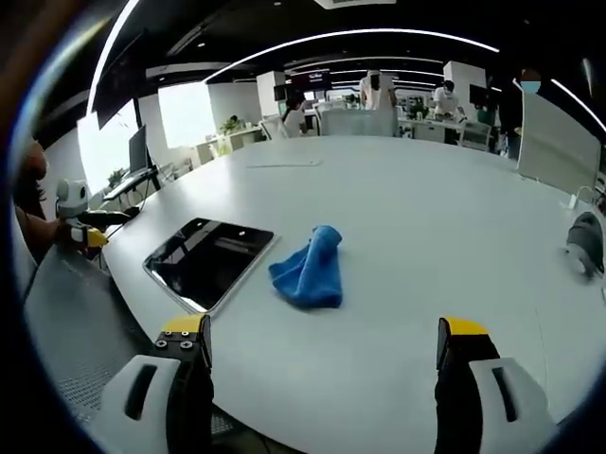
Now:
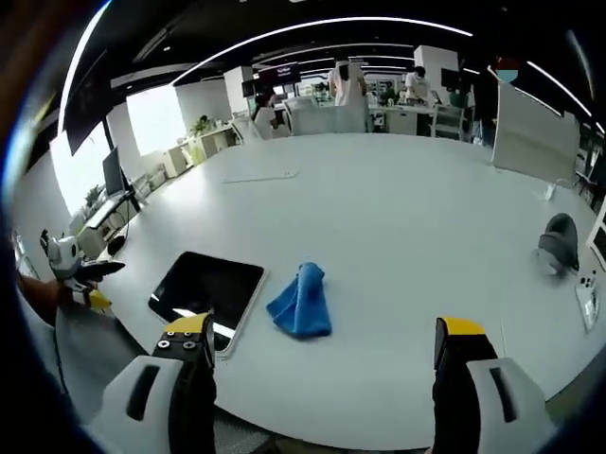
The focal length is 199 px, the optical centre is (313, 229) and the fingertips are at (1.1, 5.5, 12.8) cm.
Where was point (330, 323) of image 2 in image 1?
[342, 290]
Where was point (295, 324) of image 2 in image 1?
[299, 286]
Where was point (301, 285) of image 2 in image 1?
[313, 245]
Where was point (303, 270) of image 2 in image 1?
[318, 231]
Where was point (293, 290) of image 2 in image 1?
[302, 255]
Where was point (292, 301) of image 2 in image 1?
[299, 265]
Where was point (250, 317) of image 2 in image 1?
[249, 278]
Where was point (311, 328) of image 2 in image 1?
[317, 293]
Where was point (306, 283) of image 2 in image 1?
[319, 243]
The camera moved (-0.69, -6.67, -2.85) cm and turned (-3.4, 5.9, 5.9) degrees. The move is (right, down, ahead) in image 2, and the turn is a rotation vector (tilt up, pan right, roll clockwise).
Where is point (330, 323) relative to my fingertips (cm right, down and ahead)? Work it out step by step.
In image 1: (342, 290)
Lens distortion: too large to triangulate
Estimated depth ≈ 22.5 cm
Right of the camera ≈ 2.1 cm
Down from the camera ≈ 11.5 cm
From the fingertips = (right, down, depth) - fingertips = (2.1, 11.5, 22.5) - (1.1, 5.5, 12.8) = (1.0, 6.0, 9.7) cm
Between the fingers? no
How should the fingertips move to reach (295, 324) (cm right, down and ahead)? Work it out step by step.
In image 1: (299, 286)
Lens distortion: too large to triangulate
Estimated depth ≈ 21.8 cm
Right of the camera ≈ -2.1 cm
Down from the camera ≈ 11.4 cm
From the fingertips = (right, down, depth) - fingertips = (-2.1, 11.4, 21.8) - (1.1, 5.5, 12.8) = (-3.2, 5.9, 9.0) cm
Between the fingers? no
